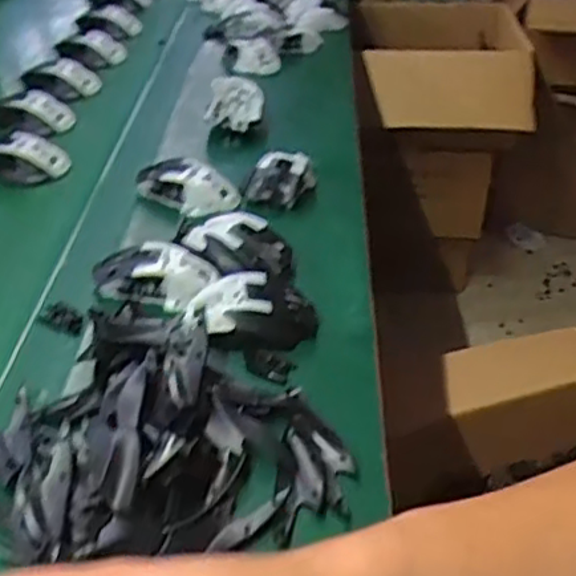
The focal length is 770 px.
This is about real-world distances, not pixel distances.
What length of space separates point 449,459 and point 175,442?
0.642 meters

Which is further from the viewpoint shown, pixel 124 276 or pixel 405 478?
pixel 405 478

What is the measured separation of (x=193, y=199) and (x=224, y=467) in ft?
1.181

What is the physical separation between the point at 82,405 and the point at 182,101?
0.539 m

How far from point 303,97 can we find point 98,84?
0.278 m

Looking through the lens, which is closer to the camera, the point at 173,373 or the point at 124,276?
the point at 173,373

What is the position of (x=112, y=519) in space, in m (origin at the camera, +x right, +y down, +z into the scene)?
(-0.111, 0.146, 0.485)

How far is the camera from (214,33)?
115.4 centimetres

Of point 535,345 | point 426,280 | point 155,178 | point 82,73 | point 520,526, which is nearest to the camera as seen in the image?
point 520,526

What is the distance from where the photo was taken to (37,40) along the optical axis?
1.934 meters

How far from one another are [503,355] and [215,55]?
2.018 feet

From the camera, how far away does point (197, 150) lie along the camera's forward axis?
92.9 centimetres

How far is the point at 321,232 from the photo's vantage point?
2.621ft

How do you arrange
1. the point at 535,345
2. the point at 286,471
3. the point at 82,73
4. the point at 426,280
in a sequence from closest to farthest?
the point at 286,471, the point at 82,73, the point at 535,345, the point at 426,280

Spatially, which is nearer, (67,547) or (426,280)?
(67,547)

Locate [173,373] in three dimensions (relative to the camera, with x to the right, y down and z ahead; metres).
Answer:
(-0.086, 0.064, 0.578)

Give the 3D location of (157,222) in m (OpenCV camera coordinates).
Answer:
(-0.135, -0.068, 0.798)

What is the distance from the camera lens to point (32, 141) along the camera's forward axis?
86.6 cm

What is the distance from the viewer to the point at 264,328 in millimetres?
647

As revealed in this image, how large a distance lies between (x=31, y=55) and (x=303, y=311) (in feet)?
5.151

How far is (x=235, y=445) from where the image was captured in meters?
0.539

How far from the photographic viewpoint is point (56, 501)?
488mm

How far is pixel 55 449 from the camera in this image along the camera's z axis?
524 millimetres
